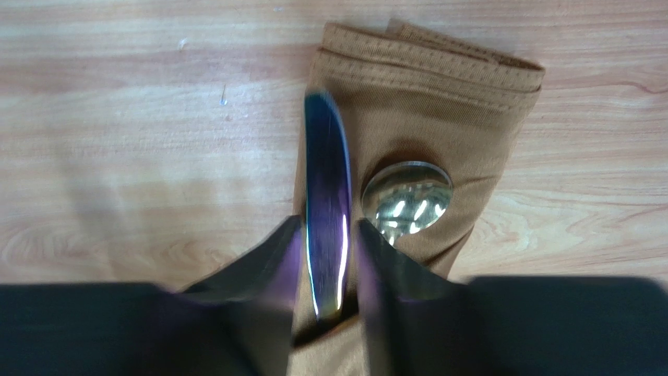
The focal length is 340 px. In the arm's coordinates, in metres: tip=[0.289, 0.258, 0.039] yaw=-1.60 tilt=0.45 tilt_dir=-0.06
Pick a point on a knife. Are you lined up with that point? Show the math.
Knife: at (327, 160)
Where the gripper would land: (328, 200)
Error right in the image ≈ 0.000 m
Error up in the image ≈ 0.030 m
Image right, in the arm's axes = (cos(yaw), sin(yaw)) = (cos(-1.60), sin(-1.60)) = (-0.029, -1.000)
Image up, in the arm's axes = (-sin(yaw), cos(yaw)) = (1.000, -0.029)
Move = error right × image right + error up × image up = 0.000 × (-0.029, -1.000) + 0.030 × (1.000, -0.029) = (0.030, -0.001) m
Target = tip + move = (0.289, 0.258) + (0.030, -0.001) = (0.319, 0.257) m
Length of the move = √(0.030² + (-0.001)²) = 0.030 m
Lined up (within 0.02 m)? 0.030 ≥ 0.02, so no
